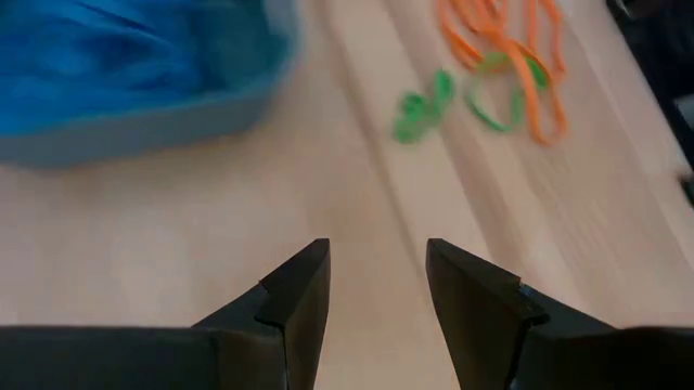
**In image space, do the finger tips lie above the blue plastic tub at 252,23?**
No

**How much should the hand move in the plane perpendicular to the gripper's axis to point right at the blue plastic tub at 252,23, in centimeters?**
Left 6.6 centimeters; up 8.1 centimeters

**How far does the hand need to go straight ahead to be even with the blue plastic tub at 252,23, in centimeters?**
12.2 centimeters

